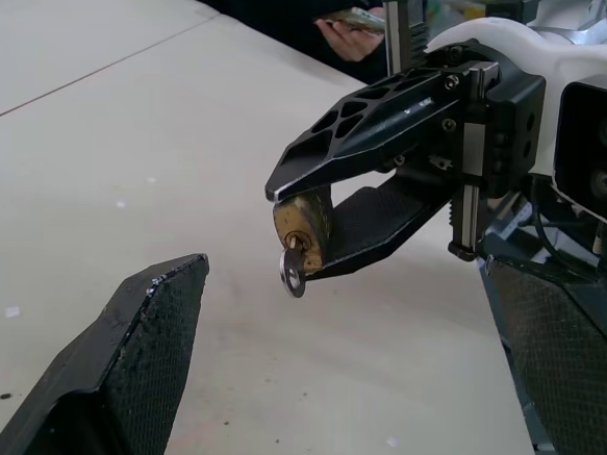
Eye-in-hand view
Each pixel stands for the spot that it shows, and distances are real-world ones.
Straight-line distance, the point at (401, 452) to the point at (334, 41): 65 centimeters.
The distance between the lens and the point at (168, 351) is 8 centimeters.
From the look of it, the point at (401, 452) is 20 centimeters from the camera.
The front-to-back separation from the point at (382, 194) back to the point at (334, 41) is 53 centimeters.
